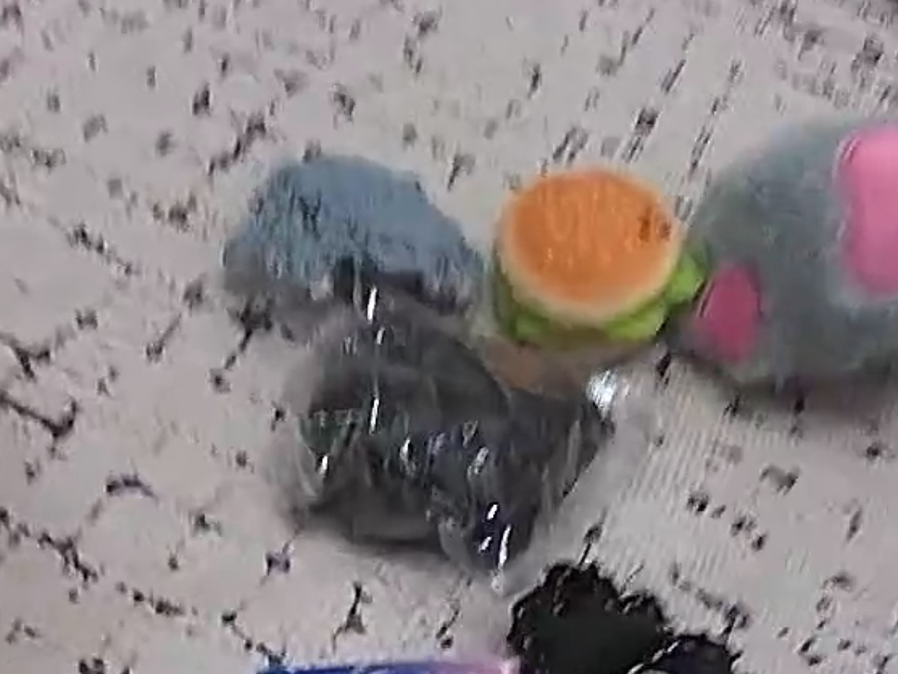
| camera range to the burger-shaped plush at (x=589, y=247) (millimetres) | 301 |
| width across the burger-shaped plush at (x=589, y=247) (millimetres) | 51 |
